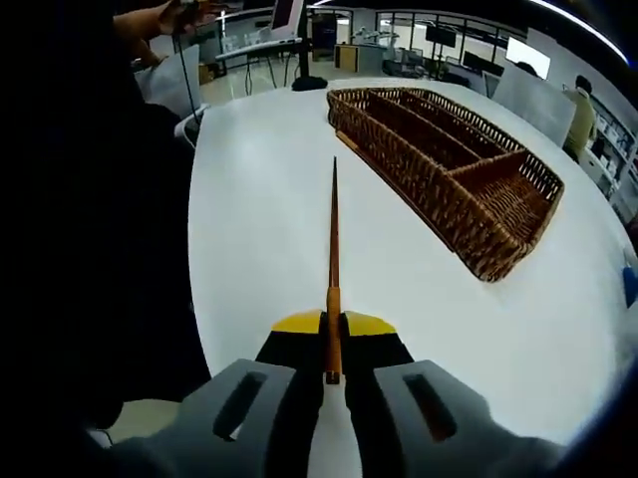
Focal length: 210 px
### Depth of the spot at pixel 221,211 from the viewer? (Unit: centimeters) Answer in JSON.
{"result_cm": 20.1}

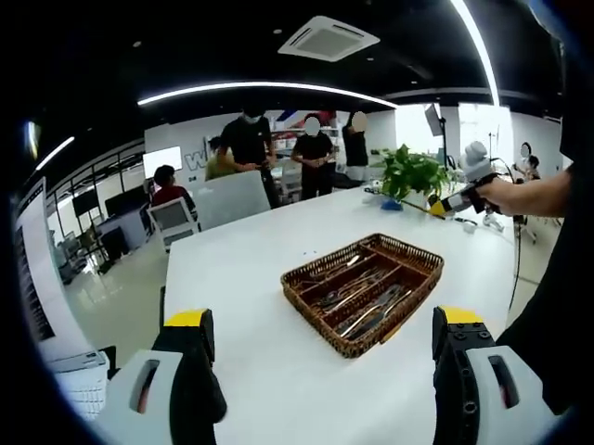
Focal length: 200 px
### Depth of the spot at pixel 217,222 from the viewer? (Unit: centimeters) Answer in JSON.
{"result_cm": 102.4}

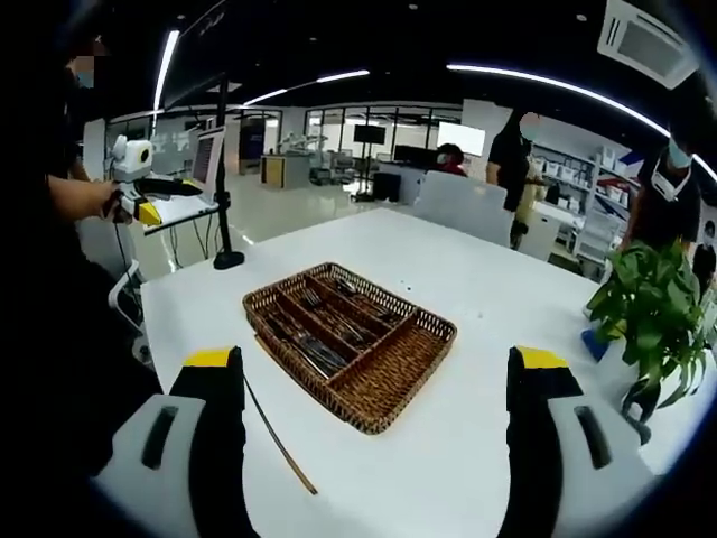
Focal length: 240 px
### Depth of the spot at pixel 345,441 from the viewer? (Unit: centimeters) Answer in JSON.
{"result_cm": 23.8}

